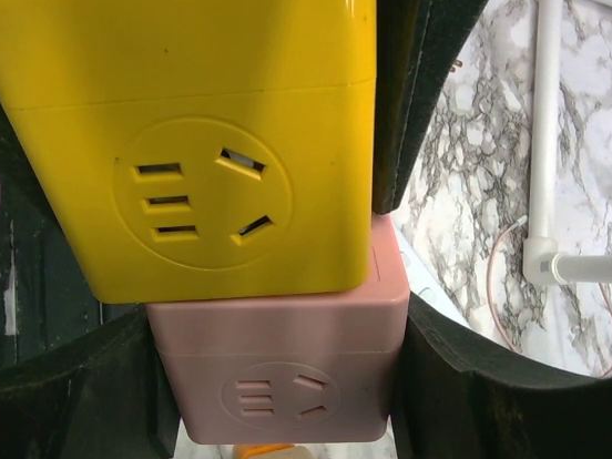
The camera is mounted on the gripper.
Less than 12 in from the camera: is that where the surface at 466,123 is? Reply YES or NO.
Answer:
NO
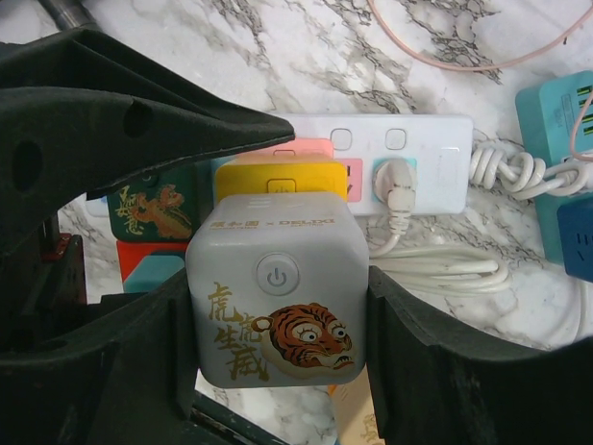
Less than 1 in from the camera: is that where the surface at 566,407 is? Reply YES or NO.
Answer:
NO
